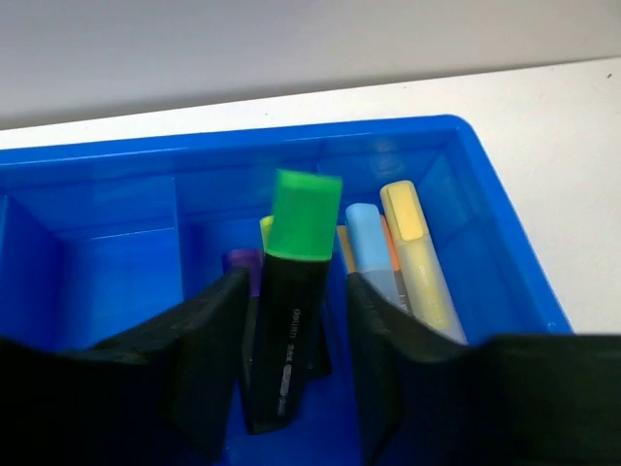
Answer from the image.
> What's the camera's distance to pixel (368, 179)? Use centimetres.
approximately 24.9 centimeters
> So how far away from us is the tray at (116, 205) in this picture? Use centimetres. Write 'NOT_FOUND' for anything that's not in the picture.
approximately 21.9 centimeters
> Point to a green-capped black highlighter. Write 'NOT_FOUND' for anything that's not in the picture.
(290, 320)
